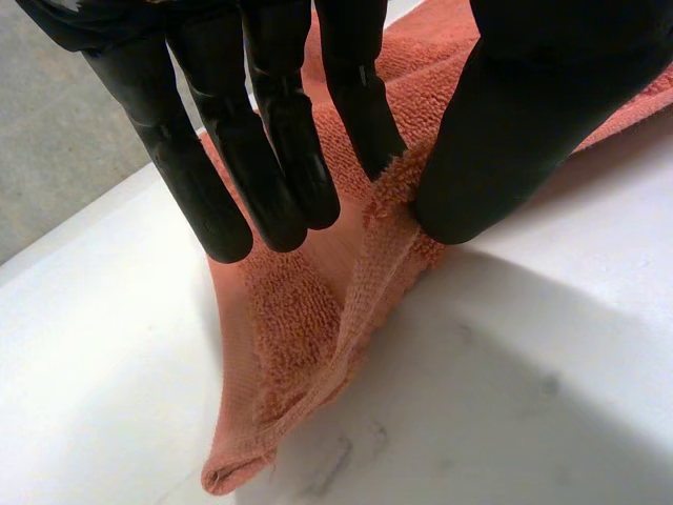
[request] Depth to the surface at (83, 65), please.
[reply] 509 mm.
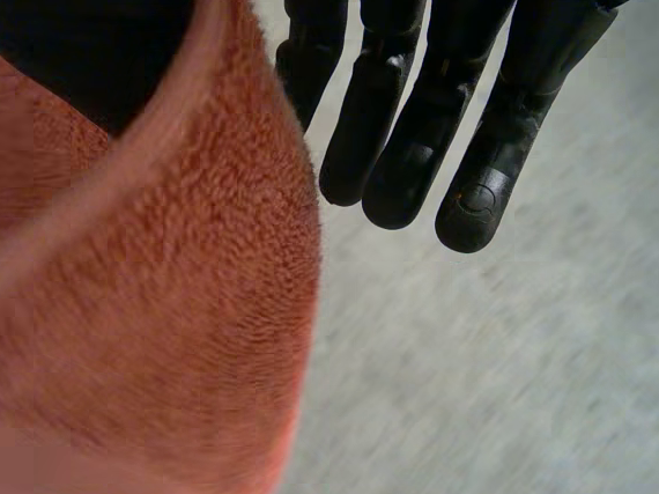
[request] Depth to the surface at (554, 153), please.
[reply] 628 mm.
